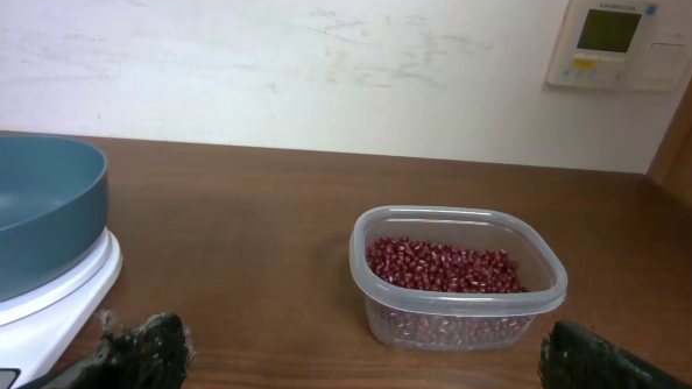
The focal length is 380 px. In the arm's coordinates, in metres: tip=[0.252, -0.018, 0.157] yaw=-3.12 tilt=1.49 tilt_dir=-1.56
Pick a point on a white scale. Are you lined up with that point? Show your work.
White scale: pixel (44, 316)
Going straight down, the gripper lands: below the picture
Error right in the picture ≈ -0.217 m
Error up in the picture ≈ 0.122 m
Picture right, in the arm's axes = (cos(yaw), sin(yaw)) = (cos(-3.12), sin(-3.12)) = (-1.000, -0.022)
Picture up, in the arm's axes = (-sin(yaw), cos(yaw)) = (0.022, -1.000)
Move = error right · picture right + error up · picture up = -0.217 · (-1.000, -0.022) + 0.122 · (0.022, -1.000) = (0.220, -0.117) m
Target = tip + move = (0.252, -0.018) + (0.220, -0.117) = (0.472, -0.135) m
Length of the move = √(0.220² + (-0.117)²) = 0.249 m
Lined up (within 0.02 m)? 0.249 ≥ 0.02, so no
